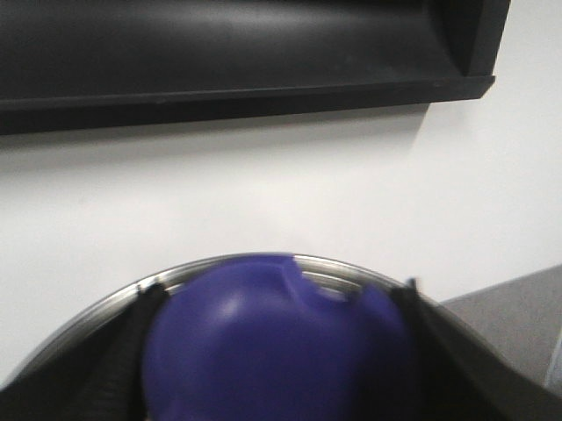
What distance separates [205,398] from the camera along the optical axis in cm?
8.0

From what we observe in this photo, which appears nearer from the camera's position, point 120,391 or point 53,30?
point 120,391

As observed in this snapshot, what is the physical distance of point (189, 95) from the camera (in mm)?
308

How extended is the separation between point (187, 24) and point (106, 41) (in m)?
0.059

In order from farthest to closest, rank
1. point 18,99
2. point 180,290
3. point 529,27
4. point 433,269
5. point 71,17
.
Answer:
point 433,269 → point 529,27 → point 71,17 → point 18,99 → point 180,290

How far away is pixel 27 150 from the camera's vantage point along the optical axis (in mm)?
337

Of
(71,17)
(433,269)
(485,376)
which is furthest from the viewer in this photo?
(433,269)

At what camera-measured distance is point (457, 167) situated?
538mm

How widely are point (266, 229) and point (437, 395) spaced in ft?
1.248

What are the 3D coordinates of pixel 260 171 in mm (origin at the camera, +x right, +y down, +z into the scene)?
(-21, -20, 429)

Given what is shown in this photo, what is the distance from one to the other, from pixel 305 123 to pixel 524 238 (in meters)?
0.424

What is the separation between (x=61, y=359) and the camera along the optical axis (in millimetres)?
71

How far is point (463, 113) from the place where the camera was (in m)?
0.511

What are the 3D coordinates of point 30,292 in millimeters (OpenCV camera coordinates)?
(-217, 87, 374)

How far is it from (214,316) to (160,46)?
26.5 cm

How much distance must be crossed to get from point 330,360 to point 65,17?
11.52 inches

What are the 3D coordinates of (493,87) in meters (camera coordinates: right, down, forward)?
(0.252, -0.124, 0.516)

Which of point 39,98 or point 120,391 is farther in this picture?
point 39,98

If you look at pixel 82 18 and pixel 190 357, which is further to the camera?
pixel 82 18

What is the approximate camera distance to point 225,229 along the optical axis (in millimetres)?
435

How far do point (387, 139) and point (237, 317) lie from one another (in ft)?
1.365

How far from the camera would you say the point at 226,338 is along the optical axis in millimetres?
90

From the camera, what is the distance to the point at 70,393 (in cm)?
6.3
